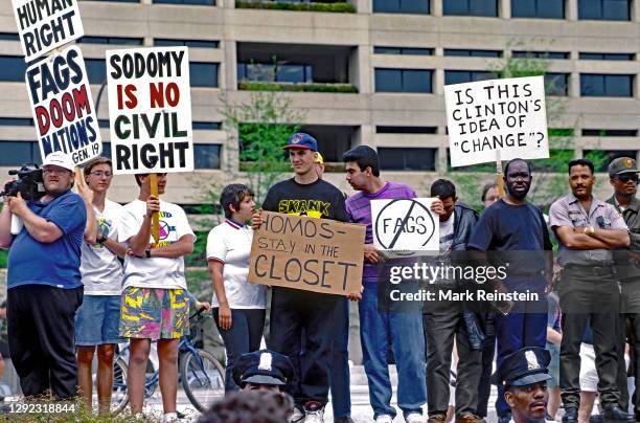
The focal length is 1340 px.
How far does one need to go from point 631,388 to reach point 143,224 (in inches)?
177

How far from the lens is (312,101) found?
59.9 m

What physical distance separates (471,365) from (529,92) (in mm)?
2611

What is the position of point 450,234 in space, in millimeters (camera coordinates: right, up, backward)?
(1007, -174, -10383)

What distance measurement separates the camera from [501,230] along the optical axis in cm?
990

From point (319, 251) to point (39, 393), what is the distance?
2221 mm

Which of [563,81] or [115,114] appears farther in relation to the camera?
[563,81]

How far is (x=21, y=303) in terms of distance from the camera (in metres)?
9.21

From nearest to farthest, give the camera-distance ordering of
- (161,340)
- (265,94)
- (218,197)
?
1. (161,340)
2. (218,197)
3. (265,94)

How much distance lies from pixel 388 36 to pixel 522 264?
52.8 m

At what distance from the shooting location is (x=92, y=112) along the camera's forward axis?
10.8m

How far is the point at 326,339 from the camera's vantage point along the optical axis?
9.72m

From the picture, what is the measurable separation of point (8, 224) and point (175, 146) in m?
1.49

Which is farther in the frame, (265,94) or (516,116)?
(265,94)

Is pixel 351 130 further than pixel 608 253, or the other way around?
pixel 351 130

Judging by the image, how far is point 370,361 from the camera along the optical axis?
10.0 metres

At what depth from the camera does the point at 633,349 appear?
34.5ft

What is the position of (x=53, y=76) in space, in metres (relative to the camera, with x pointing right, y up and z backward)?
(-2.21, 1.12, -11.16)

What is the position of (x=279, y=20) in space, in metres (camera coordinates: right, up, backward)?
(-1.81, 8.60, -60.47)

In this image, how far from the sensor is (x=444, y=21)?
6319 centimetres

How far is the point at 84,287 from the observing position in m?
10.0

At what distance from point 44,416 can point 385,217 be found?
3.12 metres

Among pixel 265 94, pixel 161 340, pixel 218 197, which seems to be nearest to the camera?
pixel 161 340
